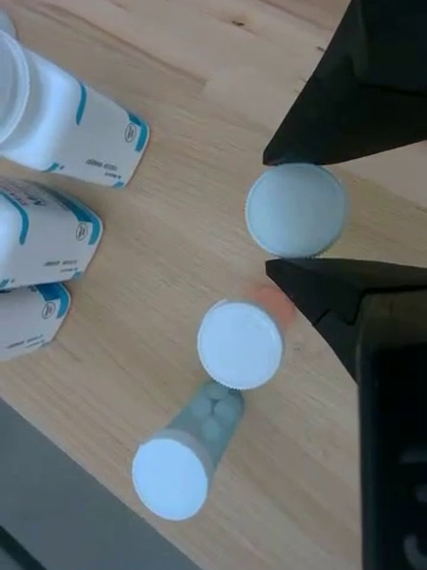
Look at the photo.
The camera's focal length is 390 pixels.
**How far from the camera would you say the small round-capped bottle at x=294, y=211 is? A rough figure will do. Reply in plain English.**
From where the picture was taken, the small round-capped bottle at x=294, y=211 is about 10cm away.

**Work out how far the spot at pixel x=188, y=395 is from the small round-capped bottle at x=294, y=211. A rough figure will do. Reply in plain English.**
The spot at pixel x=188, y=395 and the small round-capped bottle at x=294, y=211 are 11cm apart.

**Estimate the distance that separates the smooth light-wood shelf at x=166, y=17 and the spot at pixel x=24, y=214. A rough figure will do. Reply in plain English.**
As the crow flies, the smooth light-wood shelf at x=166, y=17 to the spot at pixel x=24, y=214 is 27cm.

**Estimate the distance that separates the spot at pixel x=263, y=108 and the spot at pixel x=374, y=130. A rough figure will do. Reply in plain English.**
Between the spot at pixel x=263, y=108 and the spot at pixel x=374, y=130, the distance is 25cm.

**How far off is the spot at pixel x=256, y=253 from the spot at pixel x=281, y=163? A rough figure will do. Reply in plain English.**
As the crow flies, the spot at pixel x=281, y=163 to the spot at pixel x=256, y=253 is 7cm.

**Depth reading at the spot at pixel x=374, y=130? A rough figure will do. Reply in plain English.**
The z-distance from the camera to the spot at pixel x=374, y=130 is 8cm.

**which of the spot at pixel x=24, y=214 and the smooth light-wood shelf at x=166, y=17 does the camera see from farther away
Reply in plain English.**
As for the spot at pixel x=24, y=214 and the smooth light-wood shelf at x=166, y=17, the farther away is the smooth light-wood shelf at x=166, y=17.

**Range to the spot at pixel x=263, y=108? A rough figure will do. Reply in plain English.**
The spot at pixel x=263, y=108 has a depth from the camera of 30cm.

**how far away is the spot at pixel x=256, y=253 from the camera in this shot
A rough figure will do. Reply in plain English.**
In this image, the depth of the spot at pixel x=256, y=253 is roughly 17cm.

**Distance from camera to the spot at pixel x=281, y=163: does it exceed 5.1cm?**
yes

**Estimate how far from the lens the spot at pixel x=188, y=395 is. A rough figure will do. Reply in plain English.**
The spot at pixel x=188, y=395 is at a depth of 19cm.

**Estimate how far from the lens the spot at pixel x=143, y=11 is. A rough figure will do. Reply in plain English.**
The spot at pixel x=143, y=11 is at a depth of 32cm.

